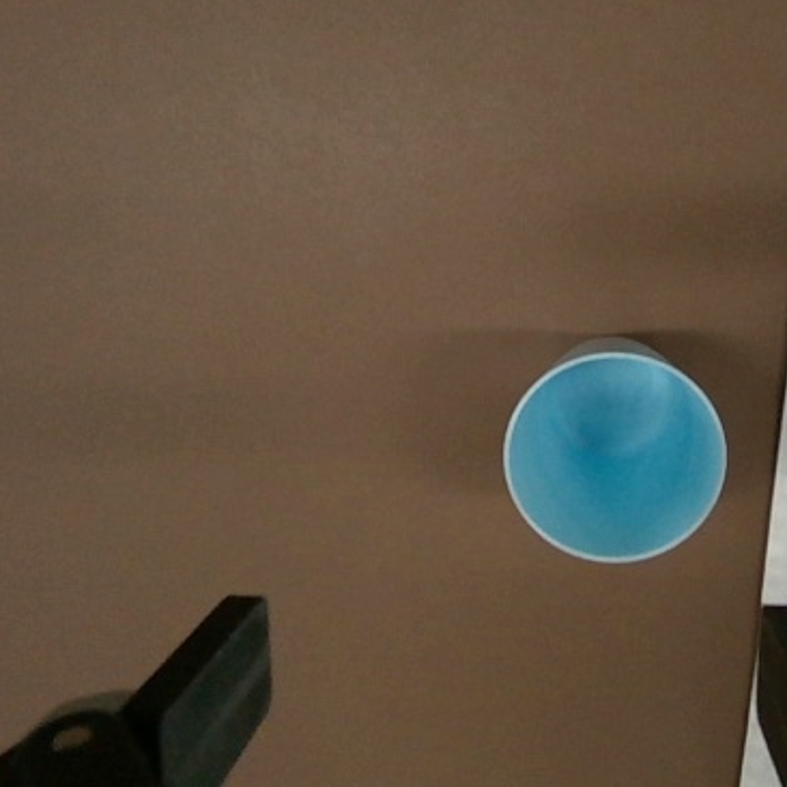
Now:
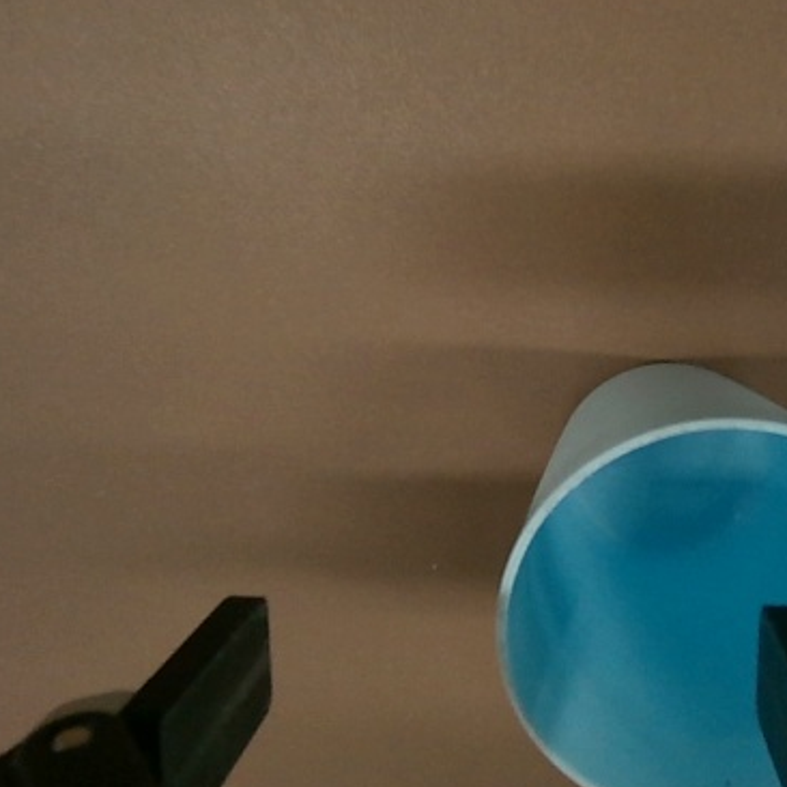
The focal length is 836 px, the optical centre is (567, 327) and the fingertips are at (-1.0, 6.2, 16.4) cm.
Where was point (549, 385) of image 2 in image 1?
[528, 356]
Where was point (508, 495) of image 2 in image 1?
[498, 422]
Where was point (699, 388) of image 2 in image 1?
[625, 345]
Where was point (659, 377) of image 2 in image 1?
[600, 343]
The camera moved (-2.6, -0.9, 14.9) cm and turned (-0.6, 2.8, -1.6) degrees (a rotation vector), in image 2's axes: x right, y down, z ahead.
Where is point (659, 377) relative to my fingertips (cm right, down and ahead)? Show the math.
Same point in image 1: (600, 343)
Lens distortion: small
With the camera's turn undone = (600, 343) rotated by (0.6, -2.8, 1.6) degrees = (559, 335)
Parallax in x = 559 - 659 = -100 px
Pixels from centre = 559 - 567 = -8 px
Depth = (focal length * move right - pixels from centre * move ahead) / parallax = (836 * (-2.6) - (-8) * 14.9) / (-100) = (-2173.6 - (-119.2)) / (-100) = -2054.4 / (-100) = 20.5 cm
Right of the camera = (x - centre x) * depth / focal length = (659 - 567) * 20.5 / 836 = 2.3 cm
Down from the camera = (y - centre y) * depth / focal length = (377 - 327) * 20.5 / 836 = 1.2 cm
Offset = (right, down, depth) - fingertips = (2.3, 1.2, 20.5) - (-1.0, 6.2, 16.4) = (3.3, -5.0, 4.1) cm
Is that point where the fingertips would close? no
